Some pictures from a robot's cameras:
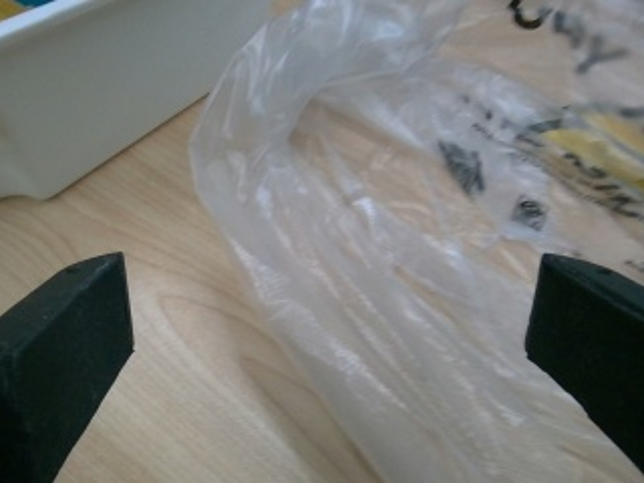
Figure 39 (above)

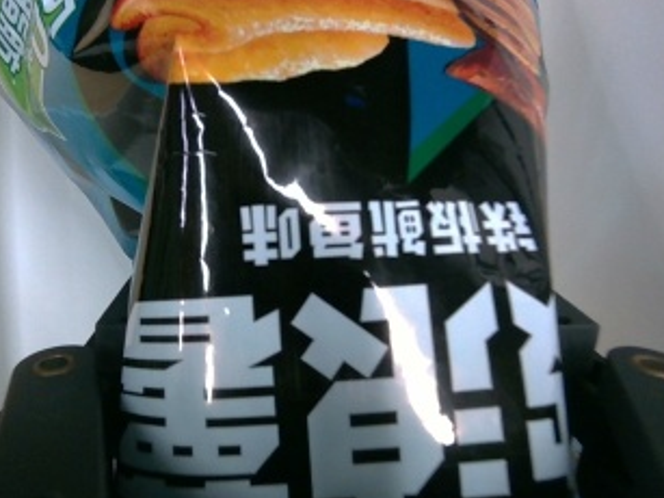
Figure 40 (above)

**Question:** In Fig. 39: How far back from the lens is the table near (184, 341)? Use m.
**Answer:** About 0.156 m from the camera.

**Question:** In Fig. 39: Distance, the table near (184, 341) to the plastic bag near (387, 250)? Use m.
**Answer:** Straight line: 0.094 m.

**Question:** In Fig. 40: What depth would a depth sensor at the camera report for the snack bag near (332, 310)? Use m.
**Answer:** Its depth is about 0.058 m.

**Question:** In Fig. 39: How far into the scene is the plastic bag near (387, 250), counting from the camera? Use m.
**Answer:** Roughly 0.196 m.

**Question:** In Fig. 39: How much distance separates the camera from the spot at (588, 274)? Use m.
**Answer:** 0.084 m, roughly.

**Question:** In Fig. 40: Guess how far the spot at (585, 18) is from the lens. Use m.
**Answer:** Around 0.147 m.

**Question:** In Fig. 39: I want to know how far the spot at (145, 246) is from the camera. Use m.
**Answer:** 0.173 m or so.

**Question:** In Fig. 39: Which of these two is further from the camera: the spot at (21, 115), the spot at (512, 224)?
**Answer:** Probably the spot at (512, 224).

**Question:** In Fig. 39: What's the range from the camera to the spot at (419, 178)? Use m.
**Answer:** That's 0.225 m.

